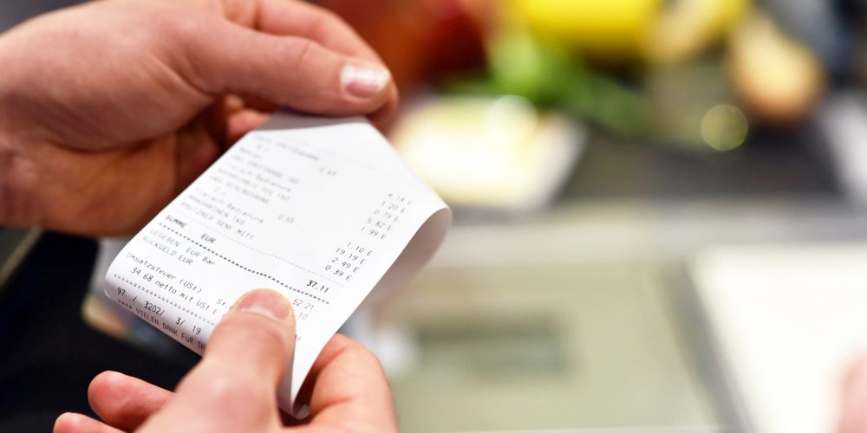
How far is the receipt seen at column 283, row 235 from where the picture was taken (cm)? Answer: Somewhere near 39.6 cm.
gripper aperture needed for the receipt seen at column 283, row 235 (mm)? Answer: My estimate is 89 mm.
